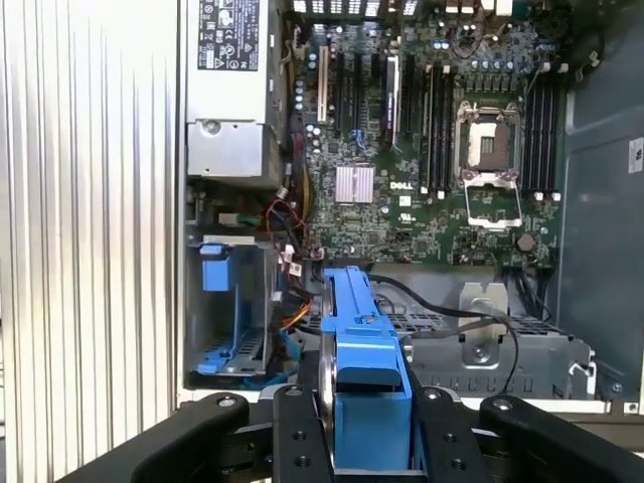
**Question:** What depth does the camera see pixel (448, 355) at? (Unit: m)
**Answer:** 0.405 metres.

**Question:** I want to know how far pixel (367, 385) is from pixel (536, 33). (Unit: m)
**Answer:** 0.517 metres.

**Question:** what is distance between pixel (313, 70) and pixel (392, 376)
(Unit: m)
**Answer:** 0.434 metres.

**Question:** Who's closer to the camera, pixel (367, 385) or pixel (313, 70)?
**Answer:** Pixel (367, 385).

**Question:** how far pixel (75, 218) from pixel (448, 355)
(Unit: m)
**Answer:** 0.484 metres.

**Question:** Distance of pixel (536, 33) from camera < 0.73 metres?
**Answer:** Yes.

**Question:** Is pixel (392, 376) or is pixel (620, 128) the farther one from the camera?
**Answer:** Pixel (620, 128).

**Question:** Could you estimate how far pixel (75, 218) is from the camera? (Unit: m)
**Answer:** 0.513 metres.

